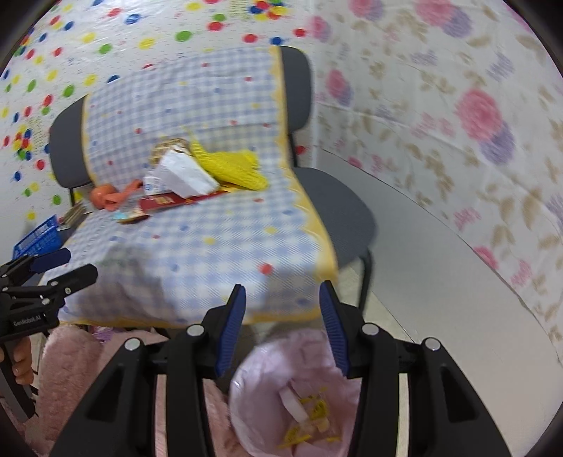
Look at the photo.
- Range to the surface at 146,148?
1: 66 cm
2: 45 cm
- 2
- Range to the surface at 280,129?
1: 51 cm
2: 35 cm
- 1
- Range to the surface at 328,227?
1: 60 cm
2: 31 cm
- 2
